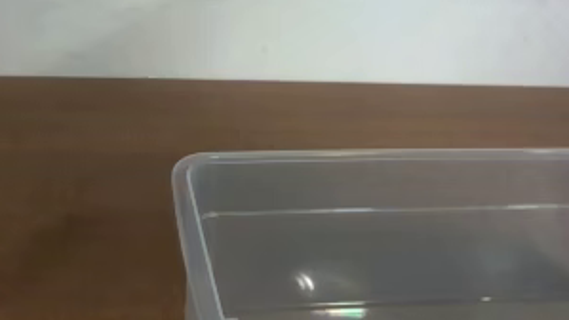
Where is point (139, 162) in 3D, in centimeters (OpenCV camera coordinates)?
(-11.3, 0.2, 47.3)

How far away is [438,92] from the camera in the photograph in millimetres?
677

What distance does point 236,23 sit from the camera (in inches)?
24.13

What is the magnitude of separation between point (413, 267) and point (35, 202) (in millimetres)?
248

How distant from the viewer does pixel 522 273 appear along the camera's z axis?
385 mm

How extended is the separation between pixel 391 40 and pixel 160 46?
0.233 metres

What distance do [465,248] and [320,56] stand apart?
32.9cm

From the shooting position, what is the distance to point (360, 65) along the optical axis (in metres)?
0.665

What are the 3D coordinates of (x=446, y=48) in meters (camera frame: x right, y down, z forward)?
(0.161, -0.114, 0.678)

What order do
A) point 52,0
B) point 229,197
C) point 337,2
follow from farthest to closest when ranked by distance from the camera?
point 337,2 → point 52,0 → point 229,197

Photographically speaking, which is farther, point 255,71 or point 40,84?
point 255,71

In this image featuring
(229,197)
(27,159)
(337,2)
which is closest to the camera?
(229,197)

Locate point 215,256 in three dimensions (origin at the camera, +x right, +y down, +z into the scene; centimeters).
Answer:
(-3.7, 5.1, 32.9)

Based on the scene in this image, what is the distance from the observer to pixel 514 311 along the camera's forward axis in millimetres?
390

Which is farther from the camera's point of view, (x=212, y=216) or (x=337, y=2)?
(x=337, y=2)

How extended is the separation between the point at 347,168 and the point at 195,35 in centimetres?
33.7

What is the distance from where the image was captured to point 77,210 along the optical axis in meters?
0.408

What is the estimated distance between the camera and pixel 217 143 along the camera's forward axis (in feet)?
1.699

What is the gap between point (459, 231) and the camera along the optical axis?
1.179 ft

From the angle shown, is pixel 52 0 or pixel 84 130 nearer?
pixel 84 130

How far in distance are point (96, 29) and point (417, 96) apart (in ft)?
1.076

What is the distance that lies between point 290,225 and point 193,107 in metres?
0.269

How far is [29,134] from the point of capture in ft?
1.598
